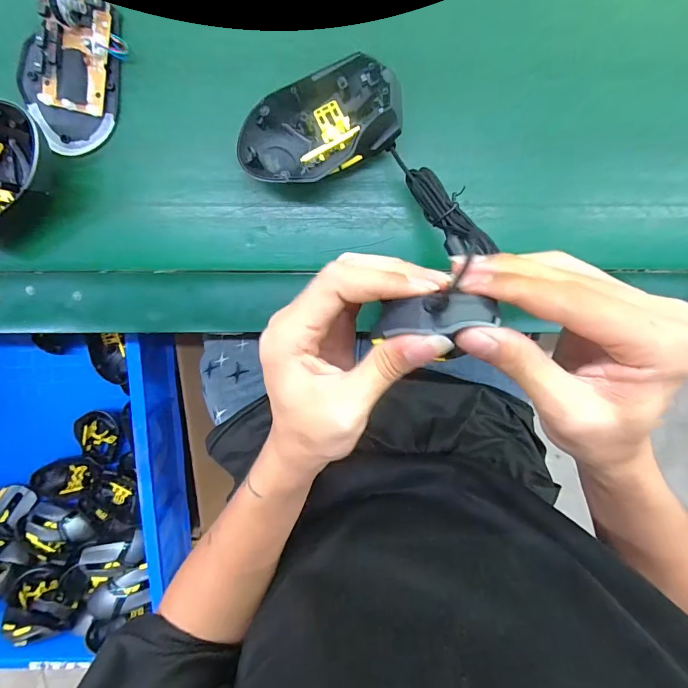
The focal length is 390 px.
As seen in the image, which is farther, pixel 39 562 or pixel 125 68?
pixel 39 562

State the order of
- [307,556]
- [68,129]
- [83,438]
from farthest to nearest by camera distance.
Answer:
[83,438]
[68,129]
[307,556]

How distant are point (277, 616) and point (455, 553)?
0.384 ft

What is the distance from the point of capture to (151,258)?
324 millimetres

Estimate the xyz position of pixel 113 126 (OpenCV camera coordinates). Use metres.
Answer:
(-0.178, -0.168, 0.297)

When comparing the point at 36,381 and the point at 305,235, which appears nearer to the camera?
the point at 305,235

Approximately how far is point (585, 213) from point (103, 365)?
2.150ft

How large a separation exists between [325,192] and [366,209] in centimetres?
3.5

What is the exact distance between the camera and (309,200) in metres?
0.313

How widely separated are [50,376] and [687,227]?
35.40 inches

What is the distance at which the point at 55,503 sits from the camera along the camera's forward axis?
2.290 feet

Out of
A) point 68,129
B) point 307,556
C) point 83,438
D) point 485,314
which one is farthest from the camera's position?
point 83,438

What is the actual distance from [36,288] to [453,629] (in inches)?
15.17

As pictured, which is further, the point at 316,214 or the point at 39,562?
the point at 39,562

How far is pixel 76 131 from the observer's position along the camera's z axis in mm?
296

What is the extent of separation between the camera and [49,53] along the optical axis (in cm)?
27.6

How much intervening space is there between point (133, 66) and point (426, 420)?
0.374 m

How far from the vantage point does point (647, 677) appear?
0.171 m

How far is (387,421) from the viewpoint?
0.356 m

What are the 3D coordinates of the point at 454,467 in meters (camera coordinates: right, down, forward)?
(0.089, 0.099, 0.311)

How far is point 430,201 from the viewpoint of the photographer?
10.90 inches

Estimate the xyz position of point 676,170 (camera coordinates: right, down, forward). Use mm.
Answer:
(297, -155, 344)

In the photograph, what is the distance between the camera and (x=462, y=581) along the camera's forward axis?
0.718 ft
